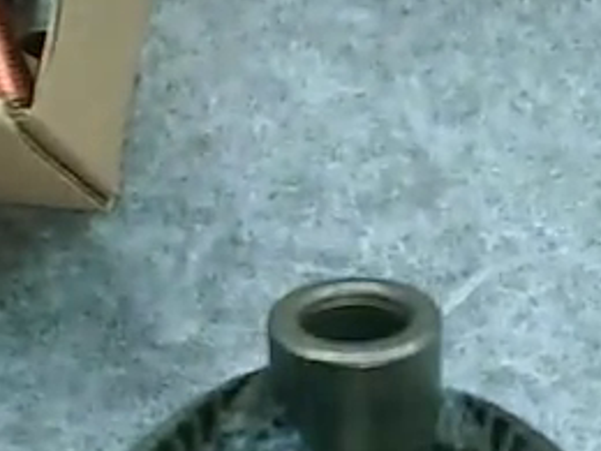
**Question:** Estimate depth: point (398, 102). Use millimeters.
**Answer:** 205 mm

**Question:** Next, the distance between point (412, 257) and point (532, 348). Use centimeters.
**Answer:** 2.8 cm

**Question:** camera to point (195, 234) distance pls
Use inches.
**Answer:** 8.1 in

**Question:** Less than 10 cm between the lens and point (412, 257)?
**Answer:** no

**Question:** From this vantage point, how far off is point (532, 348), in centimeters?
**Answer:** 19.1 cm

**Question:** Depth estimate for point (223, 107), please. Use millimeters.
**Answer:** 210 mm

